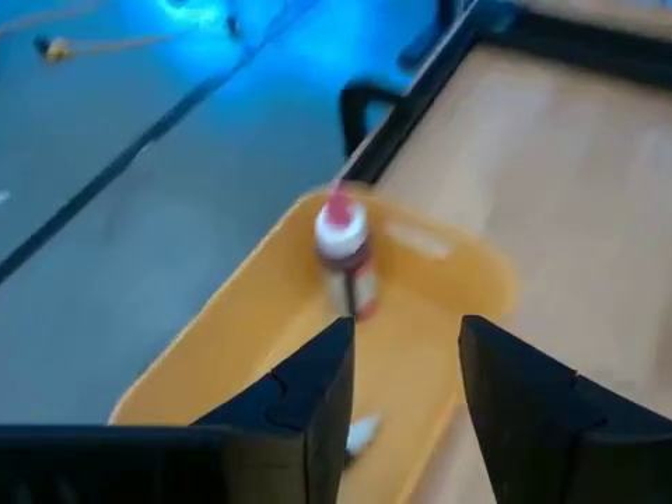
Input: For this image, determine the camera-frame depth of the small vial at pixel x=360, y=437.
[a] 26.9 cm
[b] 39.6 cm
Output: [a] 26.9 cm
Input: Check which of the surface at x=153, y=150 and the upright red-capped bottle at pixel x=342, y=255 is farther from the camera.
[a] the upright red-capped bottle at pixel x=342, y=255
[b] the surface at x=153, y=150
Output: [b] the surface at x=153, y=150
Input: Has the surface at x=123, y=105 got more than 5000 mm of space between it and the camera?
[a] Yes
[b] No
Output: [b] No
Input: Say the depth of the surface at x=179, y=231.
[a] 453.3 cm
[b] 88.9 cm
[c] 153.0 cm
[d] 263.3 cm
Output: [c] 153.0 cm
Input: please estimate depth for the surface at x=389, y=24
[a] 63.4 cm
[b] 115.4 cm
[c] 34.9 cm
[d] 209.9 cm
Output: [d] 209.9 cm
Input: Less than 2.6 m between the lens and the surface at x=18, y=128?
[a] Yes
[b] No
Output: [a] Yes
